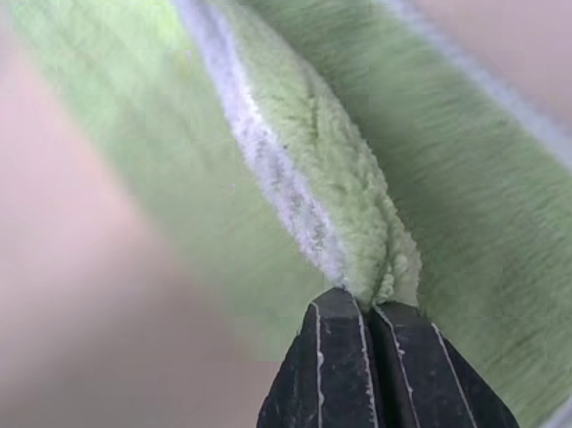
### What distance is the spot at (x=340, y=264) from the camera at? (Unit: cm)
~9.3 centimeters

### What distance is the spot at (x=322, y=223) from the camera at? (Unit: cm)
~9.7 centimeters

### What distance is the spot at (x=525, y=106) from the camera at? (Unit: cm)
~17.5 centimeters

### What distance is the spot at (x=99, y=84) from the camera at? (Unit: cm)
~22.9 centimeters

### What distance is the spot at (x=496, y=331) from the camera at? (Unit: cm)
~15.1 centimeters

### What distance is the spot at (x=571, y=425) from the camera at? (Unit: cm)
~13.9 centimeters

